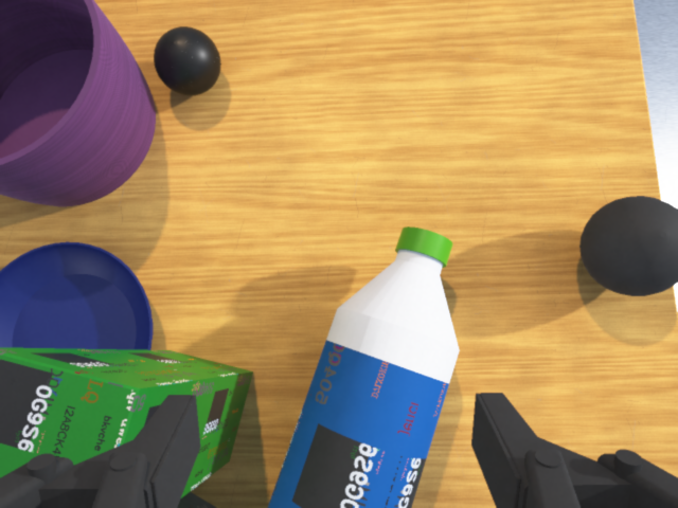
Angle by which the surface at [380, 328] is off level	14 deg
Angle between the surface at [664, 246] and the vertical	79 deg
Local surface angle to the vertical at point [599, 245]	25 deg
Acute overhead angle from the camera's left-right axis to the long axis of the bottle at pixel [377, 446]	71 deg
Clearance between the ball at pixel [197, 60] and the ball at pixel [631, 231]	10 inches
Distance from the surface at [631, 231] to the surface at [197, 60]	11 inches
